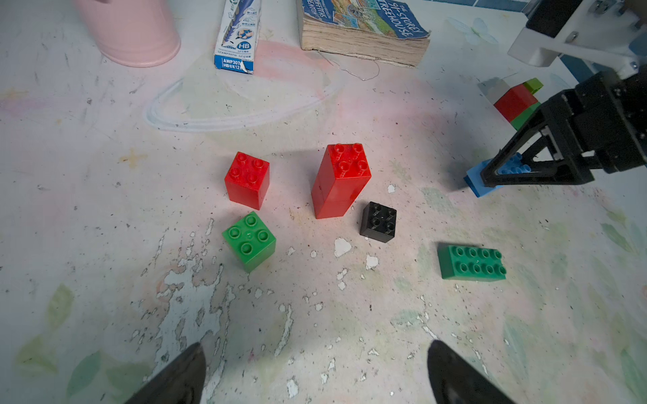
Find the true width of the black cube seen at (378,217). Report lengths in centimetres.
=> About 3.5 cm
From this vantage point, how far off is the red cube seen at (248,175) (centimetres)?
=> About 20.3 cm
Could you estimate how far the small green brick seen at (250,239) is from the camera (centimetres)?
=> About 18.7 cm
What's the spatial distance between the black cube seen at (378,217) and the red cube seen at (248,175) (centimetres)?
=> About 13.4 cm
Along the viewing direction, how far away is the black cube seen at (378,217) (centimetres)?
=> About 23.5 cm
